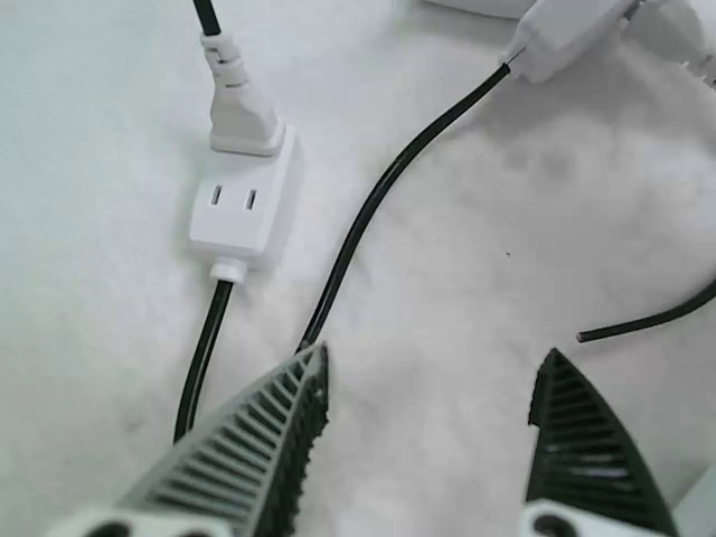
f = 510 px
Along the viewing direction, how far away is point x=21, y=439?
Depth: 6.3 inches.

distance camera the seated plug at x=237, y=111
It's about 5.4 inches away.

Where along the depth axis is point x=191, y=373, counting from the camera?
Estimated at 6.0 inches.

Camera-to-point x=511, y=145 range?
Close to 6.7 inches.

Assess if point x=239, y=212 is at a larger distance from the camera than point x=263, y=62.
No.

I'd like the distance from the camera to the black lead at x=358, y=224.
The black lead at x=358, y=224 sits about 6.4 inches away.

